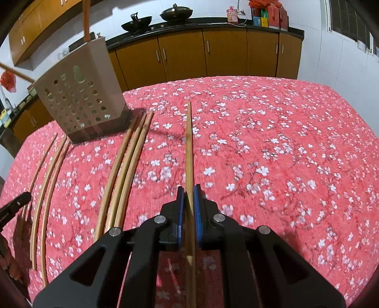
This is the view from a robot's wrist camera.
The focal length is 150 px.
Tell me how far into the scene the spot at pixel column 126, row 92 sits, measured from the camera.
It's roughly 12 inches from the lens.
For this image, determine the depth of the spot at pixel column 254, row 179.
5 inches from the camera.
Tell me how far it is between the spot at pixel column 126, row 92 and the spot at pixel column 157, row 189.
Roughly 11 inches.
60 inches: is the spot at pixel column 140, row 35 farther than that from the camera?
No
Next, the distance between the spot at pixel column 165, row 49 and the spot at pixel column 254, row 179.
Approximately 50 inches.
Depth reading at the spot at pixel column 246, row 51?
Its depth is about 41 inches.
